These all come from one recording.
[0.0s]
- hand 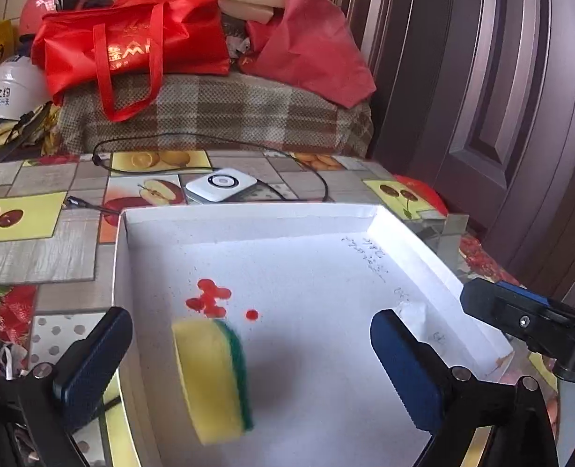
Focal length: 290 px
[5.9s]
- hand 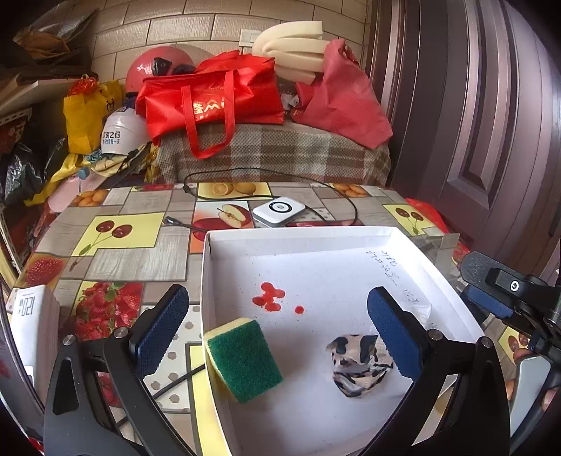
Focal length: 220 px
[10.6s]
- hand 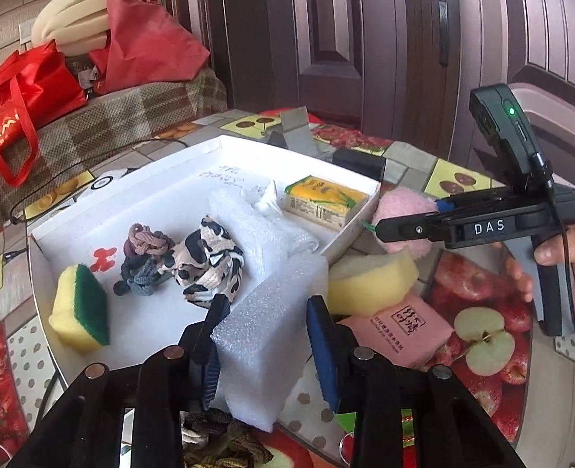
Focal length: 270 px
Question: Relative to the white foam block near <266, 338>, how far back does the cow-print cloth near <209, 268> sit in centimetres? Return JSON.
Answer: {"value_cm": 8.4}

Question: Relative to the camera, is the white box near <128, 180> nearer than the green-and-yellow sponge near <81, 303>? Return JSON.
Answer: {"value": false}

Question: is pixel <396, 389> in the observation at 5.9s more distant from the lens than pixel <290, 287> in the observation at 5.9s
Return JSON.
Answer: {"value": false}

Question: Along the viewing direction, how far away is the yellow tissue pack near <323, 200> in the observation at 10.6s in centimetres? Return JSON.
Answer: {"value_cm": 25.0}

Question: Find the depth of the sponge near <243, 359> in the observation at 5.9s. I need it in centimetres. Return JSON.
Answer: {"value_cm": 13.0}

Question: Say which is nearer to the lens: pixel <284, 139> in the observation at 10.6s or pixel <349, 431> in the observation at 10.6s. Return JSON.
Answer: {"value": "pixel <349, 431> in the observation at 10.6s"}

